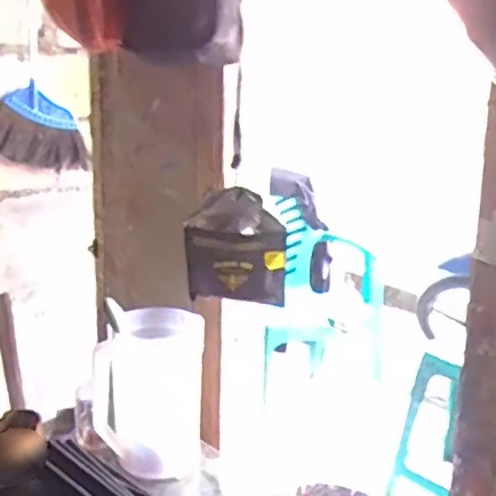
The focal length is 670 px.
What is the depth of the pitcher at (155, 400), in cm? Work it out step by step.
Edges: (151, 307), (144, 479)
Actual span ≈ 25.4 cm
Span in the image = √((151 - 144)² + (479 - 307)²) = 172 px
Distance from the camera = focal length · actual span / span in the image = 670 · 25.4 / 172 = 98.9 cm
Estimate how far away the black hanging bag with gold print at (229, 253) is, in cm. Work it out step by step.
Edges: (236, 186), (236, 300)
Actual span ≈ 16.1 cm
Span in the image = 300 - 186 = 114 px
Distance from the camera = focal length · actual span / span in the image = 670 · 16.1 / 114 = 94.6 cm
